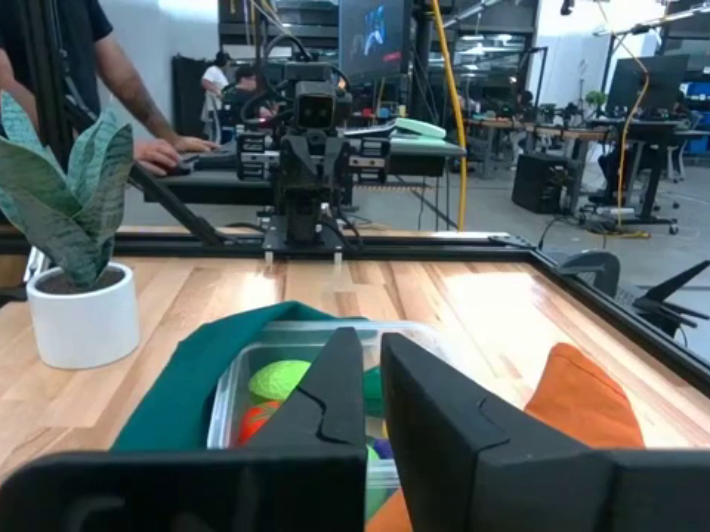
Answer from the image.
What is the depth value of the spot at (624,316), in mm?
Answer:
571mm
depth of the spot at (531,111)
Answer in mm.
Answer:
4836mm
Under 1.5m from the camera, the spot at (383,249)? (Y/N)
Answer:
Y
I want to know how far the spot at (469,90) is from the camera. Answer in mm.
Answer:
5115mm
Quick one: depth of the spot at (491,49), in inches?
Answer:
196.8in
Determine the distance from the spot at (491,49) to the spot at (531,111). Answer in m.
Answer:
0.788m
